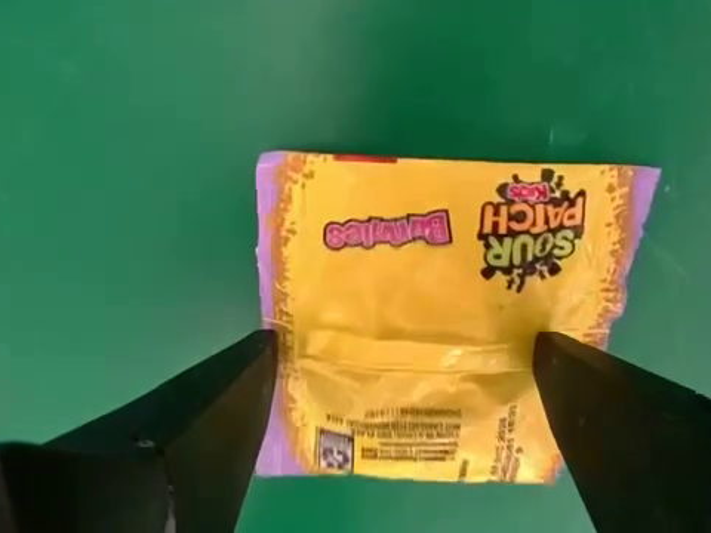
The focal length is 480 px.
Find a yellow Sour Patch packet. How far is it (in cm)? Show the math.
Location: (436, 258)
Edges: (263, 313), (609, 325)
Apparent size = sqrt((609 - 263)**2 + (325 - 313)**2) = 346 px
Real size ~ 7.3 cm
Depth = focal length * real size / apparent size = 480 * 7.3 / 346 = 10.1 cm
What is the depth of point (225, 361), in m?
0.089
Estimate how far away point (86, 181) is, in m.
0.099
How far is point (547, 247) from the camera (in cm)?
9.4
